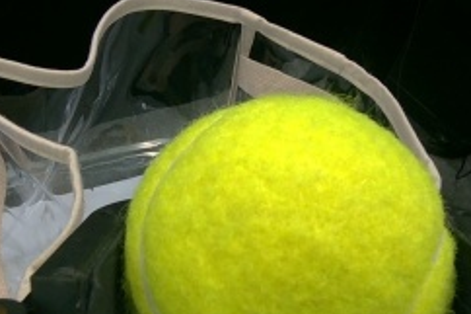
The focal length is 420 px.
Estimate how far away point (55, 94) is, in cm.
25.5
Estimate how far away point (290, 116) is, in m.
0.07
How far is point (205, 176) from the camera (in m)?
0.07
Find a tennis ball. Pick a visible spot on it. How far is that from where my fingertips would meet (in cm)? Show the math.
Where the fingertips would meet: pixel (277, 227), depth ~ 11.2 cm
Tennis ball: pixel (289, 242), depth ~ 6.5 cm
Forward = object depth - fingertip depth = 6.5 - 11.2 = -4.7 cm
Right of the fingertips ~ -0.2 cm
Down from the fingertips ~ 0.0 cm
Distance = sqrt(forward**2 + right**2 + down**2) = sqrt((-4.7)**2 + (-0.2)**2 + 0.0**2) = 4.7 cm
